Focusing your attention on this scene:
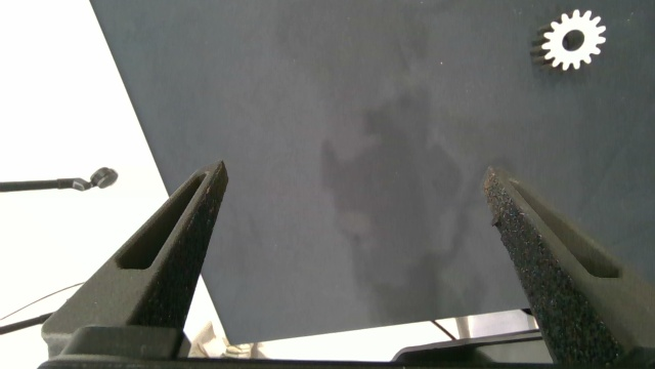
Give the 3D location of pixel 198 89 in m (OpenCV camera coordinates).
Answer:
(-0.132, -0.097, 0.339)

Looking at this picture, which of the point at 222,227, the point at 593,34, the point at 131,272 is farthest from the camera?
the point at 222,227

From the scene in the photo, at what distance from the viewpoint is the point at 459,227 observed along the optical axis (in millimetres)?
327

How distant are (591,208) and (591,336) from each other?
29.3 centimetres

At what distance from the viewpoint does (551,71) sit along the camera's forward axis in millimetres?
277

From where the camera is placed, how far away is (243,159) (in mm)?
350

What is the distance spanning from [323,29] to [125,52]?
0.694 feet

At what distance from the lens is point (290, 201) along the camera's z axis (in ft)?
1.16

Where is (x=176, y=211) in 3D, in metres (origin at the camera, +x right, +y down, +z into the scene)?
(-0.044, 0.008, 0.096)

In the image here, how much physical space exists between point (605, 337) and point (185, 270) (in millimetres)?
96

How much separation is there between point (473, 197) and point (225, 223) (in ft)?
0.86

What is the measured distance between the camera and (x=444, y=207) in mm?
325

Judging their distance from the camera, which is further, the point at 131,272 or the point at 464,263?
the point at 464,263

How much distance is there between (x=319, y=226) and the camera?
35.5 centimetres

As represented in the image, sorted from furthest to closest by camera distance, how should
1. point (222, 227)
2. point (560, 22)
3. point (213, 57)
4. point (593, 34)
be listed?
point (222, 227)
point (213, 57)
point (560, 22)
point (593, 34)

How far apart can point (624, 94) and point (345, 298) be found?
0.32 meters

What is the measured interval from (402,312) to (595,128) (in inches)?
9.91

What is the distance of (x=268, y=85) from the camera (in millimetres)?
325

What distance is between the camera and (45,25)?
1.161 ft

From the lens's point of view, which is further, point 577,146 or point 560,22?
point 577,146

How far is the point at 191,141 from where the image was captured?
0.36 metres

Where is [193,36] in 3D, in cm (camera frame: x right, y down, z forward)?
(-13.2, -14.6, 32.6)

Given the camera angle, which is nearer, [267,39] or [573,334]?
[573,334]
